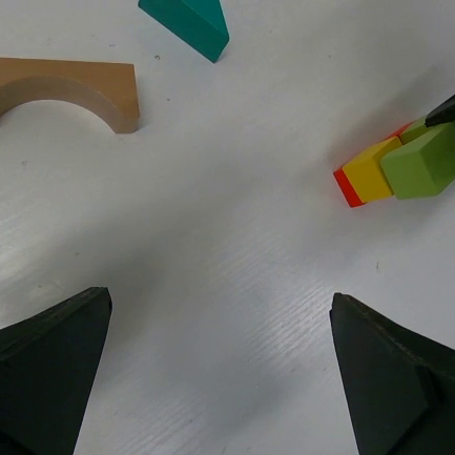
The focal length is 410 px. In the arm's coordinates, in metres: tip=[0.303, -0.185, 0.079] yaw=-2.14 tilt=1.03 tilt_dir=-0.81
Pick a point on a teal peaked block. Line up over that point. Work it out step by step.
Teal peaked block: pixel (195, 21)
Where the gripper would land: (173, 300)
Gap right in the image ≈ 0.002 m
Gap up in the image ≈ 0.139 m
Image right, in the arm's axes = (cos(yaw), sin(yaw)) = (cos(-2.14), sin(-2.14)) = (-0.539, -0.842)
Image up, in the arm's axes = (-sin(yaw), cos(yaw)) = (0.842, -0.539)
Move = gap right × image right + gap up × image up = 0.002 × (-0.539, -0.842) + 0.139 × (0.842, -0.539) = (0.116, -0.077) m
Goal = tip + move = (0.303, -0.185) + (0.116, -0.077) = (0.419, -0.262) m
Distance to move = √(0.116² + (-0.077)²) = 0.139 m
Lined up to begin with (within 0.02 m)? 0.139 ≥ 0.02, so no
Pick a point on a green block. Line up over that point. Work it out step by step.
Green block: pixel (419, 168)
Where the gripper would land: (173, 300)
Gap right in the image ≈ 0.102 m
Gap up in the image ≈ 0.064 m
Image right, in the arm's axes = (cos(yaw), sin(yaw)) = (cos(-2.14), sin(-2.14)) = (-0.539, -0.842)
Image up, in the arm's axes = (-sin(yaw), cos(yaw)) = (0.842, -0.539)
Move = gap right × image right + gap up × image up = 0.102 × (-0.539, -0.842) + 0.064 × (0.842, -0.539) = (-0.001, -0.120) m
Goal = tip + move = (0.303, -0.185) + (-0.001, -0.120) = (0.302, -0.305) m
Distance to move = √((-0.001)² + (-0.120)²) = 0.120 m
Lined up to begin with (within 0.02 m)? 0.120 ≥ 0.02, so no
